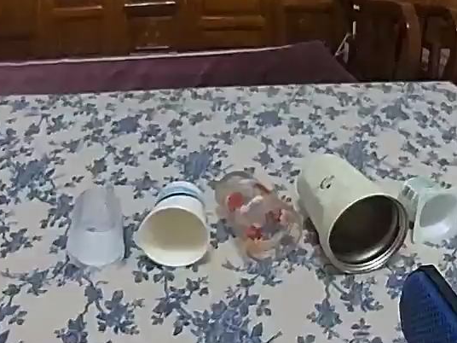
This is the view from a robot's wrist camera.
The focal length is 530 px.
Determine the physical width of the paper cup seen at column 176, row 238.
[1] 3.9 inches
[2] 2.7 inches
2
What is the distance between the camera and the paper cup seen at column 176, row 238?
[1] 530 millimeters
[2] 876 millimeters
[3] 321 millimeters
1
